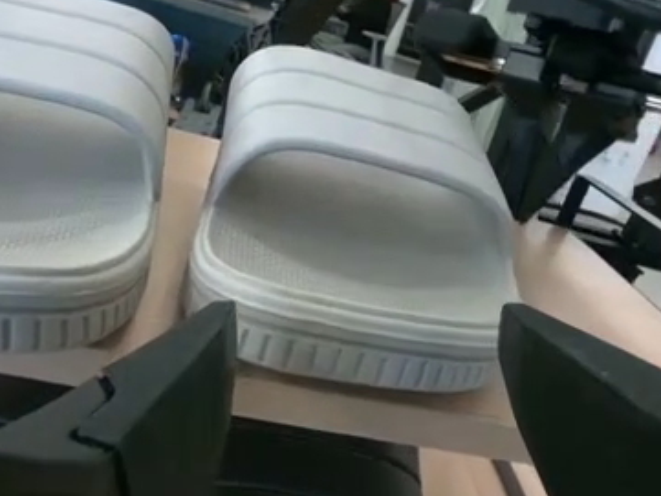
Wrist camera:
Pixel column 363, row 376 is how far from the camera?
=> 152 millimetres
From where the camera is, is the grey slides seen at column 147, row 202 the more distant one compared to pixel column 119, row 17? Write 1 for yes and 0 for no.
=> 0
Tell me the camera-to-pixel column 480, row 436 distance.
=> 165 millimetres
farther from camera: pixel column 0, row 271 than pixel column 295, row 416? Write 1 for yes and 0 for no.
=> 0
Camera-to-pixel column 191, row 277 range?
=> 153 millimetres
